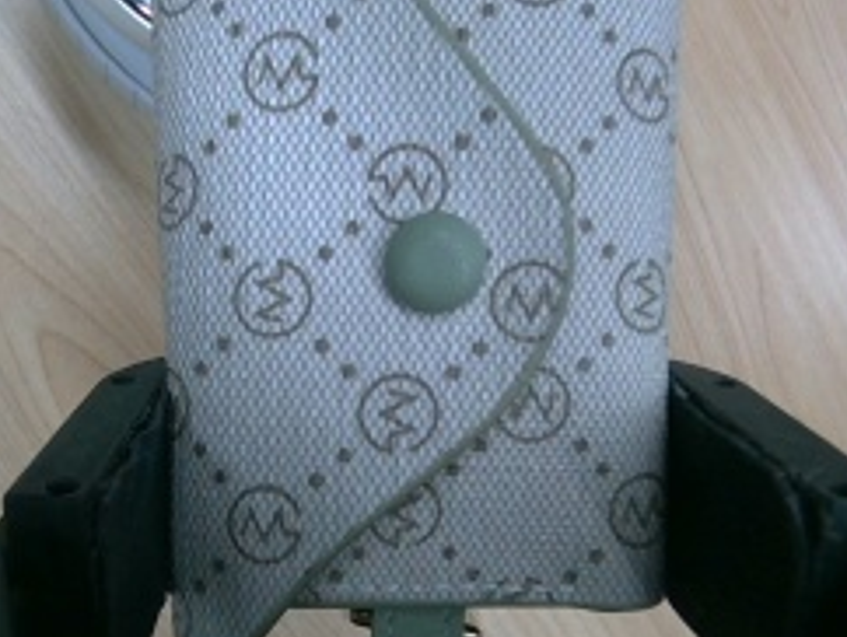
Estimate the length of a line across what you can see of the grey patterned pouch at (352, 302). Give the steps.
Actual size ≈ 5.3 cm
Edges: (169, 302), (663, 302)
Apparent size = 663 - 169 = 494 px
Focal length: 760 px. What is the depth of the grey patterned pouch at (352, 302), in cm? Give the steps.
Depth = focal length · actual size / apparent size = 760 · 5.3 / 494 = 8.2 cm
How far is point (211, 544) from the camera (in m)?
0.085
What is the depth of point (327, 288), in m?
0.080
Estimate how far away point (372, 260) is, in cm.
8.0
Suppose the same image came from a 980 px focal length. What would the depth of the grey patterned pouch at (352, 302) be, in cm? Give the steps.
Depth = focal length · actual size / apparent size = 980 · 5.3 / 494 = 10.5 cm
